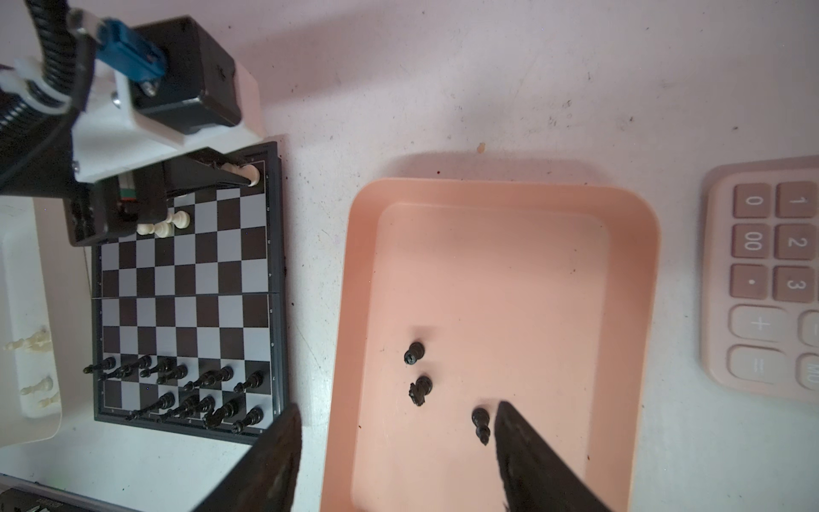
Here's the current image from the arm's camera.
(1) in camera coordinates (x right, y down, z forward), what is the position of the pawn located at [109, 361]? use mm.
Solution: [-306, 106, 305]
